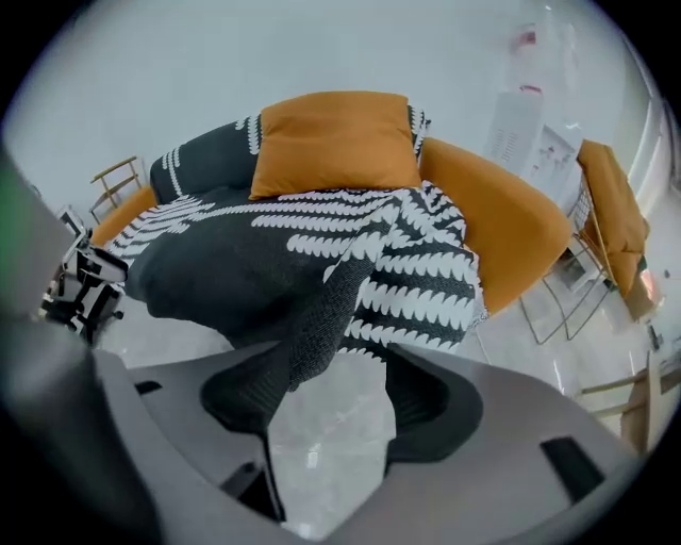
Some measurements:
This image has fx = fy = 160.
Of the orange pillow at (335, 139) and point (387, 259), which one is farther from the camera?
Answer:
The orange pillow at (335, 139).
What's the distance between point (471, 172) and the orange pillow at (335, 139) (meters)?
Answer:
0.347 meters.
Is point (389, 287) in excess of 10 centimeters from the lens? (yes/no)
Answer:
Yes.
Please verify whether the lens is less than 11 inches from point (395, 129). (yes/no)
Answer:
No.
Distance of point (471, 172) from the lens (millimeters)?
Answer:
262 millimeters.
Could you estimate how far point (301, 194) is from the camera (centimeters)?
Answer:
42.8 centimeters.
